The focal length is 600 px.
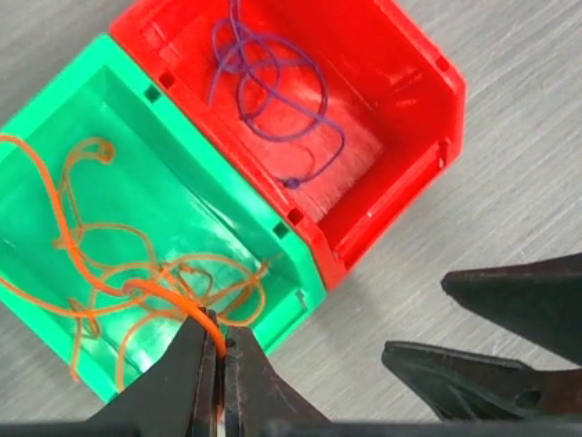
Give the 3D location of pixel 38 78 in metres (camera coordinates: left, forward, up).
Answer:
(0.146, 0.336, 0.081)

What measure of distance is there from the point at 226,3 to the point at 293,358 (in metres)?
0.220

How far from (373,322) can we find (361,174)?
96 millimetres

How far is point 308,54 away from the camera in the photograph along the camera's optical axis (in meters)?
0.381

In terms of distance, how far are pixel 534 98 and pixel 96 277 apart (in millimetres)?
315

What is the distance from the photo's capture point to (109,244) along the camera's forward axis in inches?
13.49

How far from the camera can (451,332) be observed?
1.340 feet

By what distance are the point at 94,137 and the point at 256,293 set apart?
0.132m

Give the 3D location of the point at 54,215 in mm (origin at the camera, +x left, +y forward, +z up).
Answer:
(137, 333, 2)

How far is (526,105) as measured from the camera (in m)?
0.429

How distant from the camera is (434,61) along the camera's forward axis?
321 mm

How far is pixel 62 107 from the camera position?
0.905 feet

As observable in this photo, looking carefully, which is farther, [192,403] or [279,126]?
[279,126]

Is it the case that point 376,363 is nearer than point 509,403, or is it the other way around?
point 509,403

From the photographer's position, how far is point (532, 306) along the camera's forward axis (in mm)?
256

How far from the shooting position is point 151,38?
1.007ft

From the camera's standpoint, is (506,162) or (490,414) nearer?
(490,414)

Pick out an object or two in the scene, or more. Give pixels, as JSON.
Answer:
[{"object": "orange cable", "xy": [180, 302]}]
